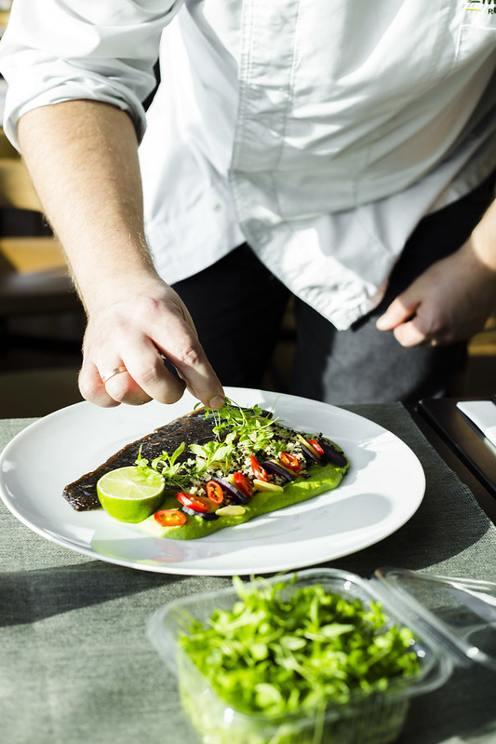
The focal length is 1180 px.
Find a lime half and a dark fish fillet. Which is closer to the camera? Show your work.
Lime half: pixel (130, 493), depth ≈ 79.9 cm
Dark fish fillet: pixel (149, 450), depth ≈ 88.6 cm
Compare the depths: 79.9 < 88.6
Closer: lime half
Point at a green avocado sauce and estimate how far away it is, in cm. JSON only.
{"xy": [253, 506], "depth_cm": 82.8}
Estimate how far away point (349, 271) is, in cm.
119.0
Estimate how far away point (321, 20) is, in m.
1.015
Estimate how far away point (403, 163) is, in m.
1.148
